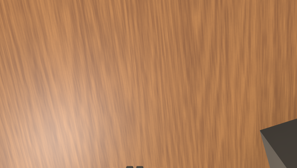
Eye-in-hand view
Of the pair the surface at column 148, row 148 and the surface at column 294, row 151, the one farther out is the surface at column 148, row 148.
The surface at column 75, row 166 sits 140 mm from the camera.
As the crow flies, the surface at column 55, row 74 to the surface at column 3, row 95 is 25 mm.
